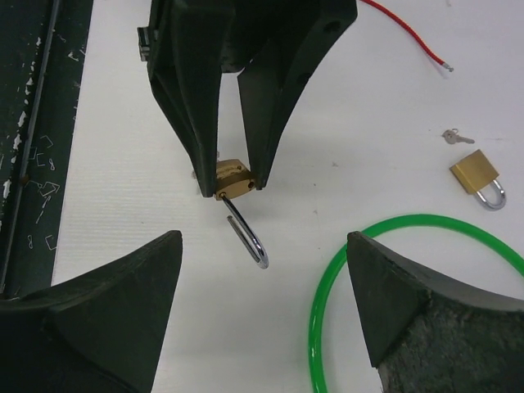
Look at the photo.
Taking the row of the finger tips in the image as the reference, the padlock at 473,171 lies above it.
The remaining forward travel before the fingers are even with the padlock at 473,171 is 18.5 centimetres.
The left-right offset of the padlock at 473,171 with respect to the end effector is 24.5 centimetres to the right.
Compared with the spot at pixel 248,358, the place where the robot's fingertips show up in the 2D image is higher.
